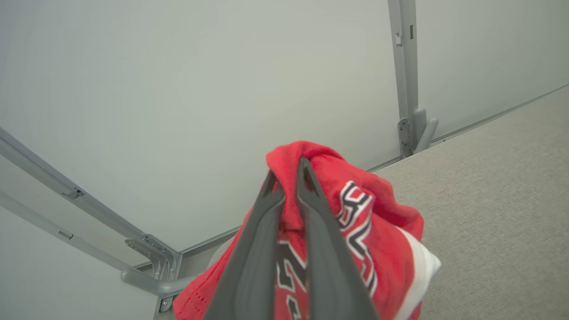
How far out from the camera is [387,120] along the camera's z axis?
0.59 metres

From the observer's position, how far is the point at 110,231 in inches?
24.80

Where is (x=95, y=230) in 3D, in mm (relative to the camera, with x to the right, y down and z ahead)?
(-562, 225, 621)

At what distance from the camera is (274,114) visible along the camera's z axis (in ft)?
1.72

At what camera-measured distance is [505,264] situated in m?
0.23

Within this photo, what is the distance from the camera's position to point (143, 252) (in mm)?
687

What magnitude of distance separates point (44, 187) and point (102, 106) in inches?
12.03

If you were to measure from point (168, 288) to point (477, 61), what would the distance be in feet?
3.57

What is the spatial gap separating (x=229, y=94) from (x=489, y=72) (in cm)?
68.6

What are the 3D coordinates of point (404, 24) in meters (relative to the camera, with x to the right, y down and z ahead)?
(0.257, -0.281, 0.460)

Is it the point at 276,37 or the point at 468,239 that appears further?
the point at 276,37

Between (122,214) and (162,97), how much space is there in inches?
15.65

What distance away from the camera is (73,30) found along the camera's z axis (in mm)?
334

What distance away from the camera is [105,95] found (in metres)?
0.41

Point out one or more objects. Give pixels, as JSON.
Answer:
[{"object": "cloth", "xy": [382, 208]}]

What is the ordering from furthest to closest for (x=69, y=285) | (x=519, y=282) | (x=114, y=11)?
(x=69, y=285)
(x=114, y=11)
(x=519, y=282)

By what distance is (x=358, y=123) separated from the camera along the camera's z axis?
0.58 metres
